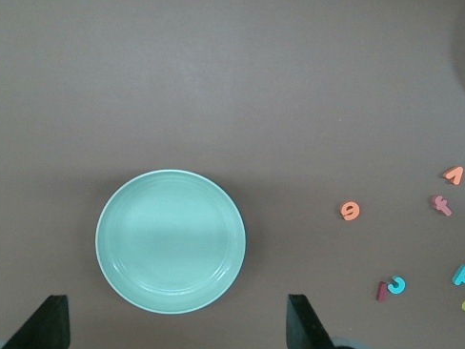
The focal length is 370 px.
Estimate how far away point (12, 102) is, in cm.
48.4
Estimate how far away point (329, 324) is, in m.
0.537
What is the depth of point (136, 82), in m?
0.486
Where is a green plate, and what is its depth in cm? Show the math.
Position in the image: (171, 236)
Edges: (95, 241), (245, 241)
Span in pixels = 245 − 95 = 150 px
True span ≈ 19.8 cm
Depth = focal length × true span / span in pixels = 370 × 19.8 / 150 = 48.8 cm
